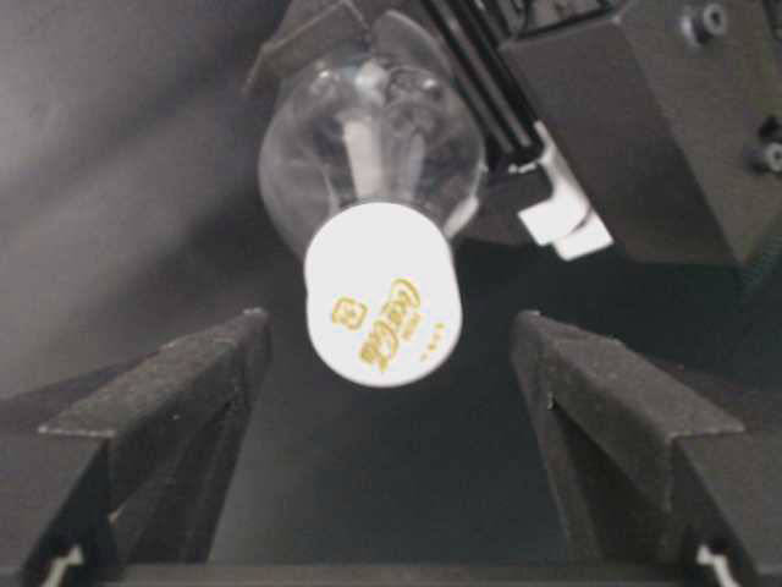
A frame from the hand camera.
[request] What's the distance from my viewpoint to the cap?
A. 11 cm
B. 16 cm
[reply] B.
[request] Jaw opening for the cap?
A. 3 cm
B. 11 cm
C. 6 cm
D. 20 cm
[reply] A.
